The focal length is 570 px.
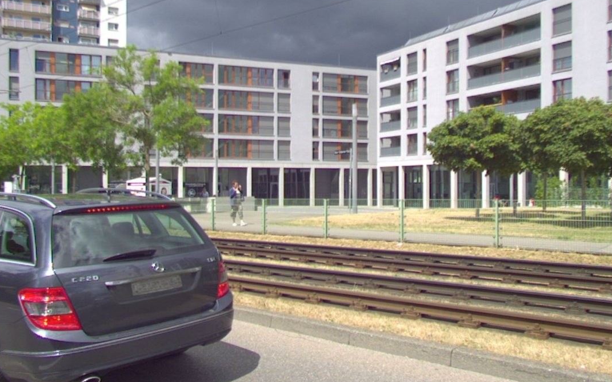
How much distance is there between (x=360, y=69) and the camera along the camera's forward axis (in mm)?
72078

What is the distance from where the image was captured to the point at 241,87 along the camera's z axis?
65.9 m

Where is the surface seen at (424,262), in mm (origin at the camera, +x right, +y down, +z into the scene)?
(2176, 1276, 10616)

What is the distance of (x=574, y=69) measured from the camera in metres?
43.5

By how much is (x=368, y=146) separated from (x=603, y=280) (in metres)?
64.4

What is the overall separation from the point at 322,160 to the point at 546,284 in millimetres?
61221

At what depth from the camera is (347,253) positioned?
13.4 m

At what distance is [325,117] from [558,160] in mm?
52681

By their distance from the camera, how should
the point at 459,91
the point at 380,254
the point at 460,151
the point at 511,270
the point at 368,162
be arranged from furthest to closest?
the point at 368,162, the point at 459,91, the point at 460,151, the point at 380,254, the point at 511,270

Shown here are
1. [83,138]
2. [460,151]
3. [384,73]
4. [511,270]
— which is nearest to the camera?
[511,270]

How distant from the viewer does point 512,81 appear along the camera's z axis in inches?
1911

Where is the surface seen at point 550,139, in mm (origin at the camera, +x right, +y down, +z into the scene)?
(7809, -1627, 18521)

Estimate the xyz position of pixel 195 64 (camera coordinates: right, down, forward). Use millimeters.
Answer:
(-12559, -13991, 63932)

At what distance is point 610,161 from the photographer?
61.4 feet

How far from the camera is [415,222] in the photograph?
20623mm

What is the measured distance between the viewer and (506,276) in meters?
9.59

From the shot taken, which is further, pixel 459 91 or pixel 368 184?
pixel 368 184

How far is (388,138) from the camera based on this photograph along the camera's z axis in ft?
216

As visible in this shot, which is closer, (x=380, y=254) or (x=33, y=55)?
(x=380, y=254)

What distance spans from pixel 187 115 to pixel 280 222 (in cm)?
1036

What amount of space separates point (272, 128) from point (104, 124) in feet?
129

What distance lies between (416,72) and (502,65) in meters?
9.64

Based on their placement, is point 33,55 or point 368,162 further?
point 368,162
